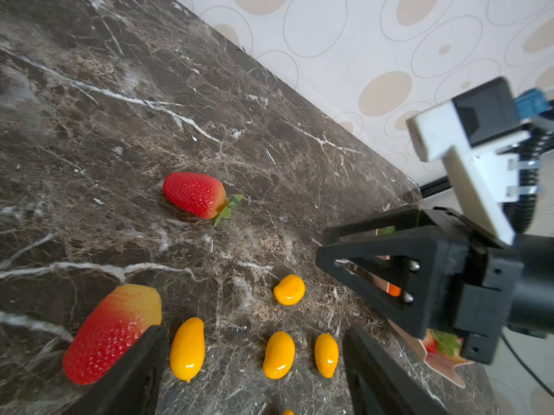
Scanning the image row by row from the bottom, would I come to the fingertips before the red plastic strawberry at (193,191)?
Yes.
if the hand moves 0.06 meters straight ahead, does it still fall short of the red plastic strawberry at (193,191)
Yes
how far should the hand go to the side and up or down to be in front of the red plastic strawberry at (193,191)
0.054 meters left and 0.004 meters up should do it.
